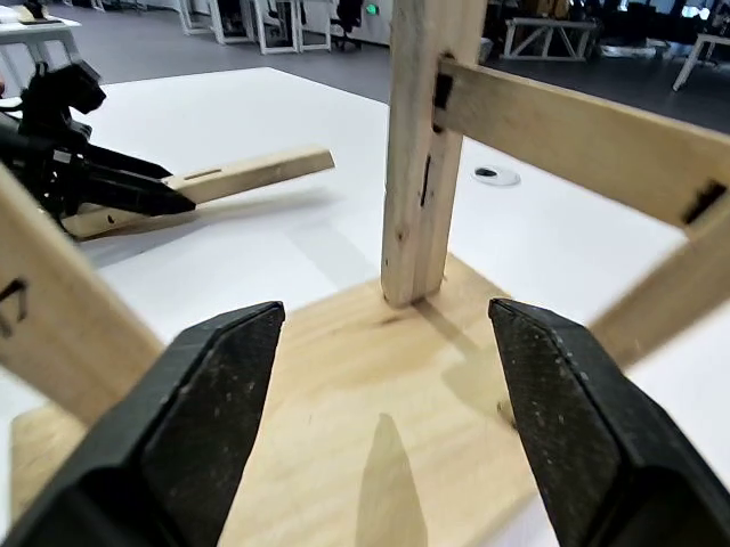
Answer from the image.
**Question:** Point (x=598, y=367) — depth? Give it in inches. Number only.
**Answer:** 2.4

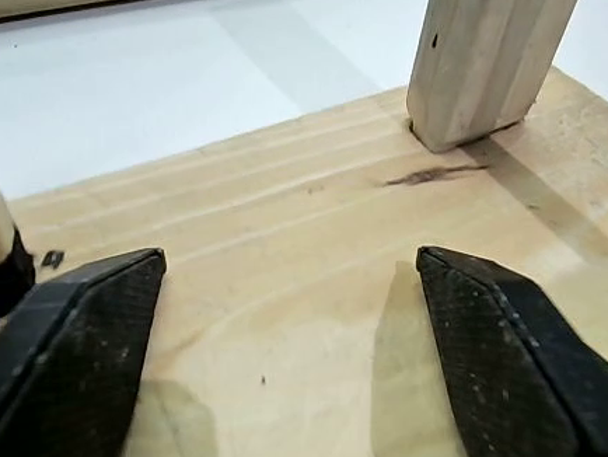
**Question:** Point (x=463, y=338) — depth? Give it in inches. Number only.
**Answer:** 3.2

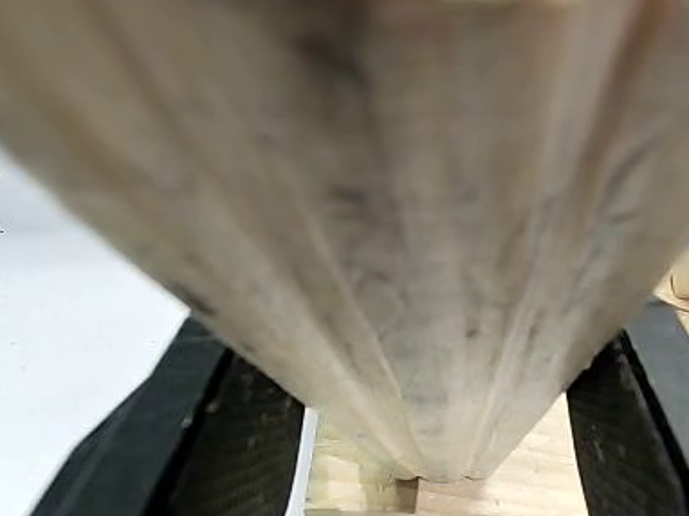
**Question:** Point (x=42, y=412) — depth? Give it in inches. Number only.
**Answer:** 10.2

